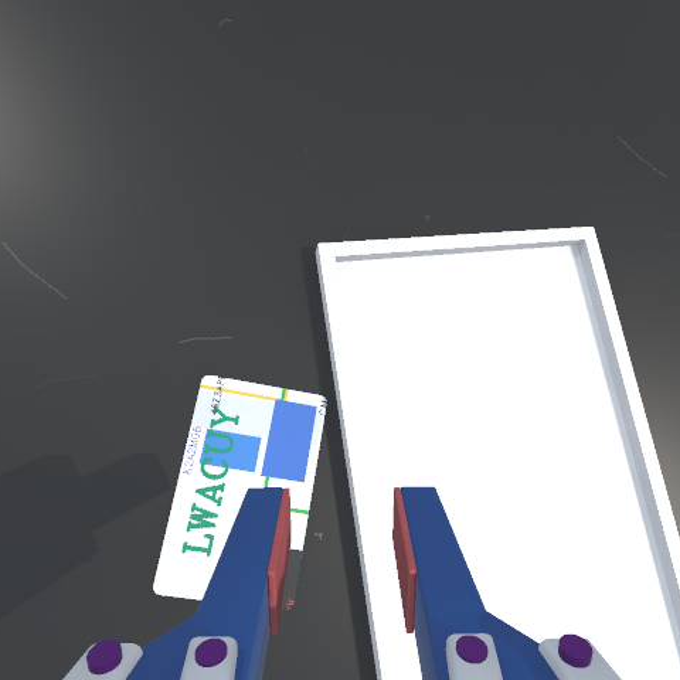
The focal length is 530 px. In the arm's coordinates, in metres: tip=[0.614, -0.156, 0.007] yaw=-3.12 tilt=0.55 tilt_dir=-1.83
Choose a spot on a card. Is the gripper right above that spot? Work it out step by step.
Card: pixel (231, 461)
Going straight down, the gripper lands at: (302, 498)
Offset right in the picture: about -0.029 m
Offset up in the picture: about 0.015 m
Picture right, in the arm's axes = (cos(yaw), sin(yaw)) = (cos(-3.12), sin(-3.12)) = (-1.000, -0.022)
Picture up, in the arm's axes = (-sin(yaw), cos(yaw)) = (0.022, -1.000)
Move = offset right * picture right + offset up * picture up = -0.029 * (-1.000, -0.022) + 0.015 * (0.022, -1.000) = (0.029, -0.014) m
New position = tip + move = (0.614, -0.156) + (0.029, -0.014) = (0.643, -0.170) m
Distance to move = sqrt(0.029^2 + (-0.014)^2) = 0.032 m
Lined up (within 0.02 m)? 0.032 >= 0.02, so no
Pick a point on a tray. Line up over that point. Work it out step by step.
Tray: pixel (509, 441)
Going straight down, the gripper lands at: (302, 498)
Offset right in the picture: about 0.094 m
Offset up in the picture: about 0.023 m
Picture right, in the arm's axes = (cos(yaw), sin(yaw)) = (cos(-3.12), sin(-3.12)) = (-1.000, -0.022)
Picture up, in the arm's axes = (-sin(yaw), cos(yaw)) = (0.022, -1.000)
Move = offset right * picture right + offset up * picture up = 0.094 * (-1.000, -0.022) + 0.023 * (0.022, -1.000) = (-0.093, -0.025) m
New position = tip + move = (0.614, -0.156) + (-0.093, -0.025) = (0.521, -0.181) m
Distance to move = sqrt((-0.093)^2 + (-0.025)^2) = 0.096 m
Lined up already (within 0.02 m)? 0.096 >= 0.02, so no
